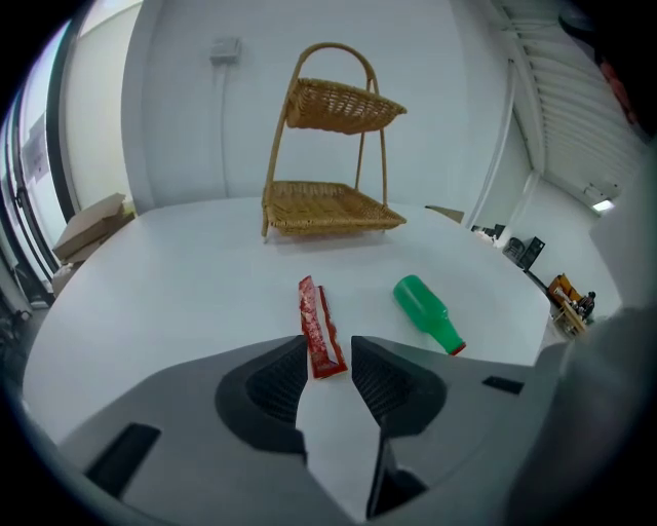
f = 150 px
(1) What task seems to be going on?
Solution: The gripper seems to be picking up a red packet from the table.
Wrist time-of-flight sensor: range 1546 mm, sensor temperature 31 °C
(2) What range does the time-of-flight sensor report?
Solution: The time-of-flight sensor reports a range of 1546 mm.
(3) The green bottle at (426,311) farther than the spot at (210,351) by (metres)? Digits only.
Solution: 0.031
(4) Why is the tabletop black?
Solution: The tabletop is actually white, not black.
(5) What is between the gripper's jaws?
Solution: The end of a red packet
